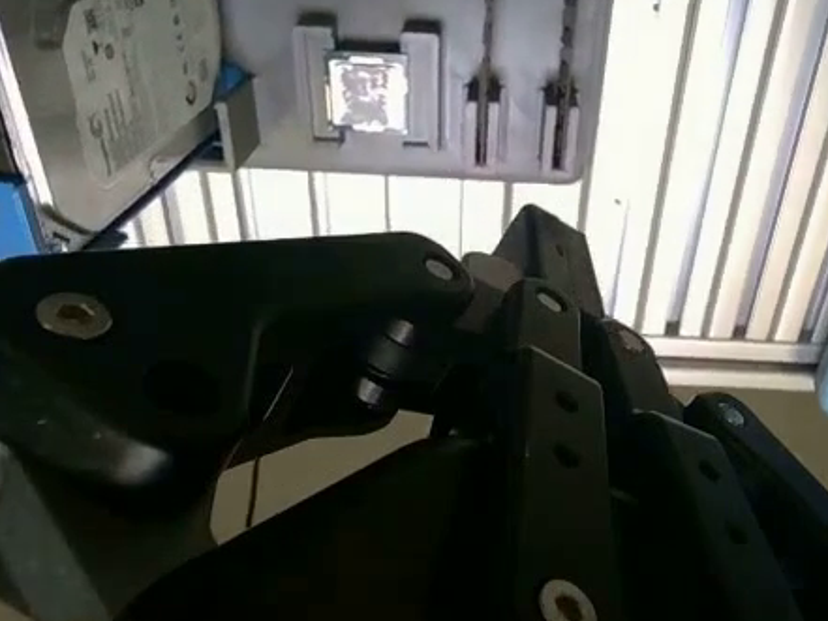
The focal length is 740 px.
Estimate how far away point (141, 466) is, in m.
0.065
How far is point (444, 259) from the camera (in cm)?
11.4
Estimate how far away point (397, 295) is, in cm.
10.1
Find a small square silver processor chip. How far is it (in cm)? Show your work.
Position in the image: (365, 81)
Endpoints: (327, 92), (406, 92)
Apparent size = 406 − 327 = 79 px
Actual size ≈ 3.6 cm
Distance = focal length × actual size / apparent size = 740 × 3.6 / 79 = 33.7 cm
